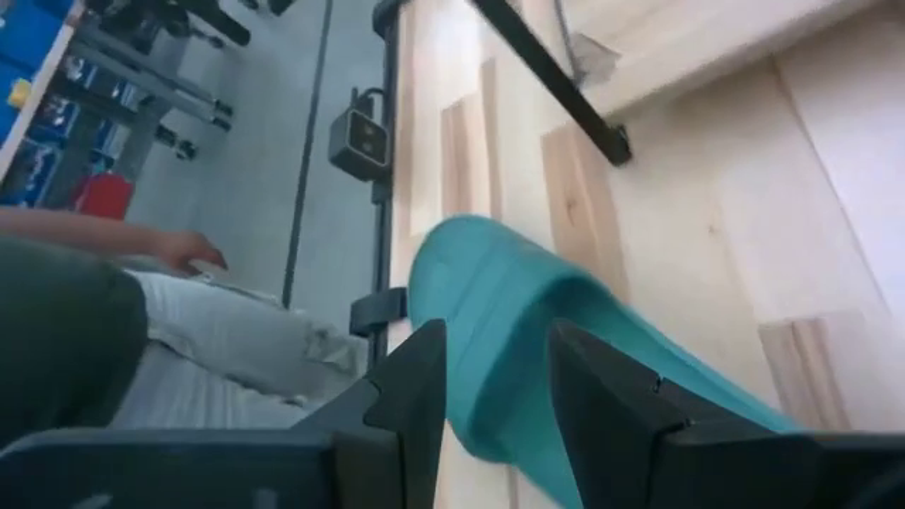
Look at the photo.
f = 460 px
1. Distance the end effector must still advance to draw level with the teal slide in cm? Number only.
11
